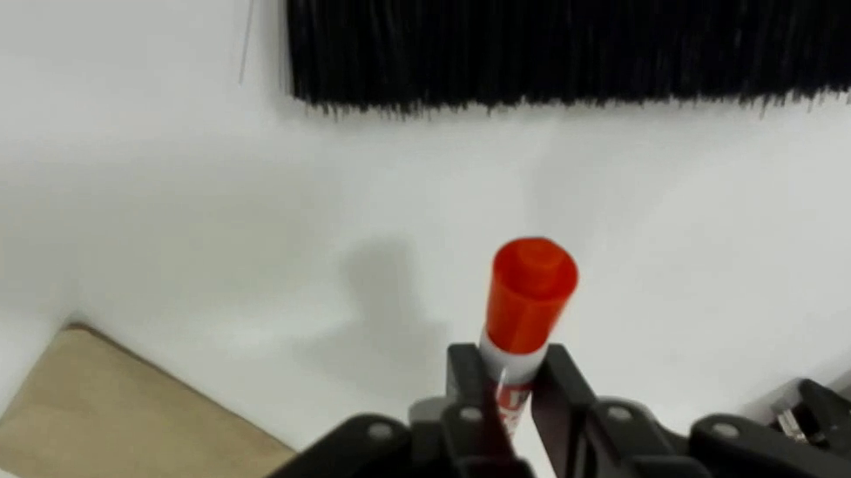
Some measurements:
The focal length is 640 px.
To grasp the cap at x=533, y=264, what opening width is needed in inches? 0.6
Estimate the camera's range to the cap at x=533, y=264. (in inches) 5.0
